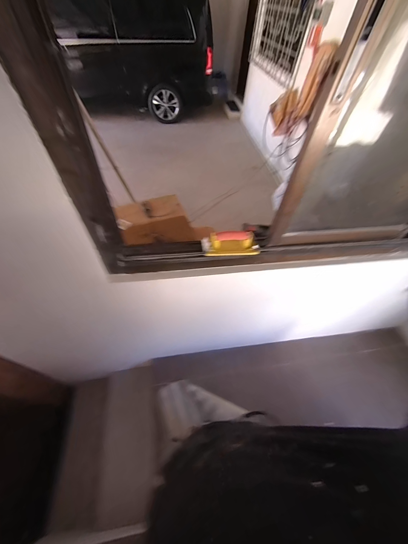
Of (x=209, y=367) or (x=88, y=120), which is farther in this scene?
(x=88, y=120)

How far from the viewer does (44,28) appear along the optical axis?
1.088 feet

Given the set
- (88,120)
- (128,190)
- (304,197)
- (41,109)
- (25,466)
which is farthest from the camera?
(128,190)

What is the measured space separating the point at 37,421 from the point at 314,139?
2.14m

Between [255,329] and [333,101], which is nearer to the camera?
[333,101]

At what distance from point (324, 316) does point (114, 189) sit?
2273mm

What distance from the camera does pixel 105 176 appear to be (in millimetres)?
2101

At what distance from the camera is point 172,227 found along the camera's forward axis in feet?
4.96

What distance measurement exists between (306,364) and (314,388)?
164 mm

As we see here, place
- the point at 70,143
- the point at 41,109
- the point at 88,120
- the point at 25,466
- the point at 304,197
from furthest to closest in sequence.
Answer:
the point at 88,120 → the point at 25,466 → the point at 304,197 → the point at 70,143 → the point at 41,109

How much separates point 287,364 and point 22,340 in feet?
5.63

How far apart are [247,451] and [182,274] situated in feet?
1.92

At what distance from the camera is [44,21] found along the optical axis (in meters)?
0.33

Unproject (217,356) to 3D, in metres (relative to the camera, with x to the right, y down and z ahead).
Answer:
(0.095, 0.617, 1.553)

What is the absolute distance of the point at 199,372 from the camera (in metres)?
1.47

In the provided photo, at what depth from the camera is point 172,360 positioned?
1436 millimetres

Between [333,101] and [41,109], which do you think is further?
[333,101]

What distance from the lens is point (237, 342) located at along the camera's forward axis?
162.4 centimetres

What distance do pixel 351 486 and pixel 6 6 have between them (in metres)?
0.68

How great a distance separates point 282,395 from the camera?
1.53 metres

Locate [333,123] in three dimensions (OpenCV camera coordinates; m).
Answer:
(0.293, -0.336, 0.481)

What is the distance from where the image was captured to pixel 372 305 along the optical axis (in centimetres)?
135.3

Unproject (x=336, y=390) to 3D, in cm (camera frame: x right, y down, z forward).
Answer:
(93.2, 83.4, 150.2)
